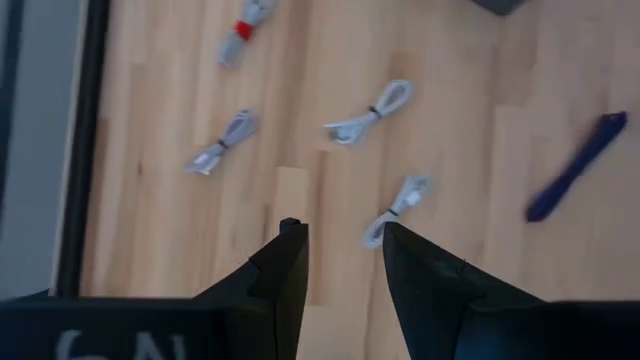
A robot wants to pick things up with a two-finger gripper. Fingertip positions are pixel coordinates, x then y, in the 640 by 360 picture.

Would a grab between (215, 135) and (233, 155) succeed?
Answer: Yes

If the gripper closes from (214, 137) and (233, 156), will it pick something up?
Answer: Yes

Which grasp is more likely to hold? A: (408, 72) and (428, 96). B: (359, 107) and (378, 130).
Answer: B

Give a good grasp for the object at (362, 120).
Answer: [[366, 101], [384, 127]]

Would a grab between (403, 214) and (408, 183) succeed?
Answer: No

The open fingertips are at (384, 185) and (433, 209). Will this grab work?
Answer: Yes

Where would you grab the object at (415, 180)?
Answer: [[383, 185], [433, 210]]

